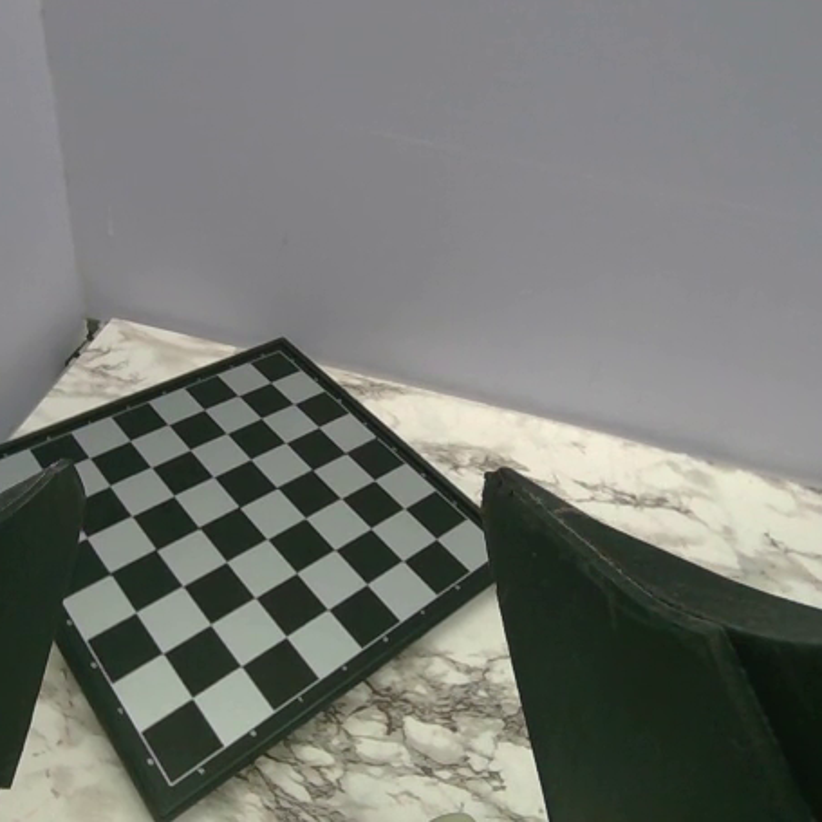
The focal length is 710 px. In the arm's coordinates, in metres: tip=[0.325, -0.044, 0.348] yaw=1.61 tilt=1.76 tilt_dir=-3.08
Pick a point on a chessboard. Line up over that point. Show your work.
Chessboard: pixel (271, 542)
Where the gripper would land: below the image
Offset right in the image ≈ 0.014 m
Offset up in the image ≈ 0.231 m
Image right, in the arm's axes = (cos(yaw), sin(yaw)) = (cos(1.61), sin(1.61)) = (-0.039, 0.999)
Image up, in the arm's axes = (-sin(yaw), cos(yaw)) = (-0.999, -0.039)
Move = offset right · image right + offset up · image up = 0.014 · (-0.039, 0.999) + 0.231 · (-0.999, -0.039) = (-0.231, 0.005) m
New position = tip + move = (0.325, -0.044) + (-0.231, 0.005) = (0.094, -0.039) m
Length of the move = √((-0.231)² + 0.005²) = 0.231 m
Already lined up (within 0.02 m)? 0.231 ≥ 0.02, so no
